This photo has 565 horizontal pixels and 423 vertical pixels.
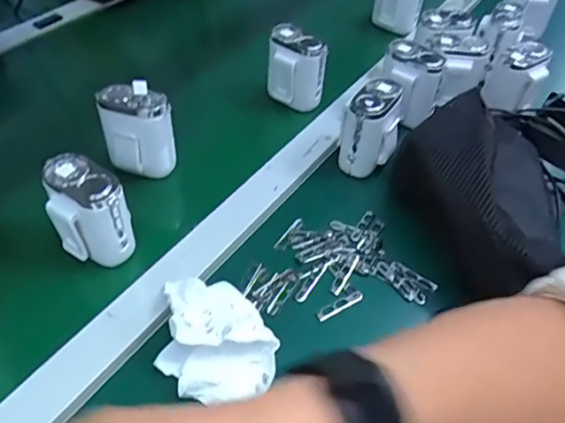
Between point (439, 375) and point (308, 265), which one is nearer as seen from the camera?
point (439, 375)

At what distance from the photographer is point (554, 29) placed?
2.525 feet

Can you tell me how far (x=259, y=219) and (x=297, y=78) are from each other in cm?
19.7

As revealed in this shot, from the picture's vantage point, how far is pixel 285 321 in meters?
0.41

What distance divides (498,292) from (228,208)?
24.3 cm

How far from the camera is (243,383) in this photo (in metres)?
0.37

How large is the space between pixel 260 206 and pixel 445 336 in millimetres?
256

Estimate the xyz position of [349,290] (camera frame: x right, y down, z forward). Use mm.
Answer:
(57, 68, 441)

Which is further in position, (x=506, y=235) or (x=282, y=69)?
(x=282, y=69)

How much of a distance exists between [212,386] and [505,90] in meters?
0.47

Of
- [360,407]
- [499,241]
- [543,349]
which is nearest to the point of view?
[360,407]

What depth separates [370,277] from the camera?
17.80 inches

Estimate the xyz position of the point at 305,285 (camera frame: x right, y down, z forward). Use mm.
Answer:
(19, 64, 443)

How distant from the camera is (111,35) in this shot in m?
0.90

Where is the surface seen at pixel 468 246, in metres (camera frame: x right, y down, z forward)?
(0.151, 0.028, 0.418)

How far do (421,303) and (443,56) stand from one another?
0.29m

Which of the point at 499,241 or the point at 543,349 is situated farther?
the point at 499,241

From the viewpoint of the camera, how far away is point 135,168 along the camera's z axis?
0.51 m

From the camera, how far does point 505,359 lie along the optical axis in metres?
0.27

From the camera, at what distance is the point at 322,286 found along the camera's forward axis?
1.456ft

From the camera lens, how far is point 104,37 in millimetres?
896

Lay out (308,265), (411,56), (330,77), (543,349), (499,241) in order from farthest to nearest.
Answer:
1. (330,77)
2. (411,56)
3. (308,265)
4. (499,241)
5. (543,349)

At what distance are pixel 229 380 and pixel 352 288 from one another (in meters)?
0.13
